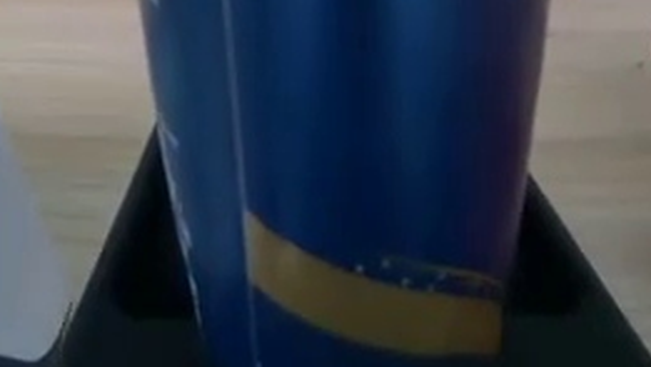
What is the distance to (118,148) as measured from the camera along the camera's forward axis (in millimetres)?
255

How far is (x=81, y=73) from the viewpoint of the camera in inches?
11.35

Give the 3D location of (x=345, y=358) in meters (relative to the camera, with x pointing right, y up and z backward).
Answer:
(0.001, -0.013, -0.064)

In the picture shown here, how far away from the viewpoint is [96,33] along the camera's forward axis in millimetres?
309

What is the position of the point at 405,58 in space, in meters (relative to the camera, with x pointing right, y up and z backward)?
(0.005, 0.008, -0.052)

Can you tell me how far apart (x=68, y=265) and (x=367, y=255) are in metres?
0.175

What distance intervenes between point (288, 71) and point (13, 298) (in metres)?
0.131

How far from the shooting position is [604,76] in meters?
0.269

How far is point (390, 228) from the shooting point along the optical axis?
0.058 metres

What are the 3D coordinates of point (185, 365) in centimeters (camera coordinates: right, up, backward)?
(-1.3, -1.7, -7.6)

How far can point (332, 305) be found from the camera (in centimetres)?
6.1

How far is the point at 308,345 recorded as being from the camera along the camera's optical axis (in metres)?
0.063

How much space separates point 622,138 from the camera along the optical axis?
0.245 m

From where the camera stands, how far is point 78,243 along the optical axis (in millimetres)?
223
